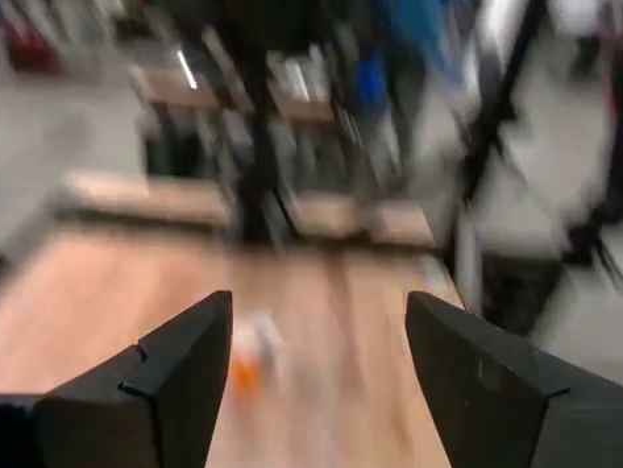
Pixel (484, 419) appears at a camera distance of 7.4 cm.
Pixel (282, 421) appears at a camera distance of 49.6 cm.
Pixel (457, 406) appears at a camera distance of 8.2 cm.
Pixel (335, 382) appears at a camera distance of 55.2 cm.
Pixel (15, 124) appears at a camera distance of 338.5 cm.
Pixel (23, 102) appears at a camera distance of 384.1 cm.
